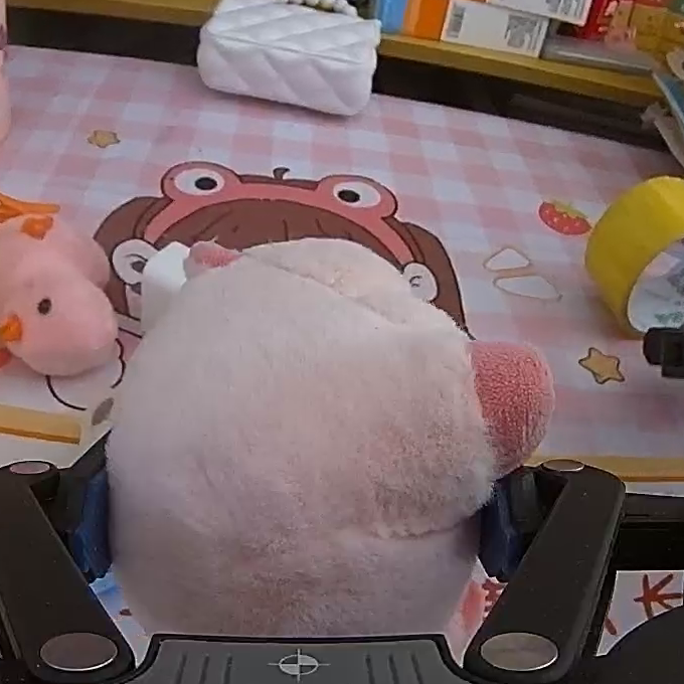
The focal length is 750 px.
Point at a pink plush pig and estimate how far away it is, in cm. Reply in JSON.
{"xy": [312, 439], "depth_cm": 10.0}
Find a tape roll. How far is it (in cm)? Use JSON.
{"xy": [659, 248], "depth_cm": 34.8}
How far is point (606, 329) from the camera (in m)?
0.392
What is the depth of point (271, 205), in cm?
44.2
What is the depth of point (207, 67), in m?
0.521
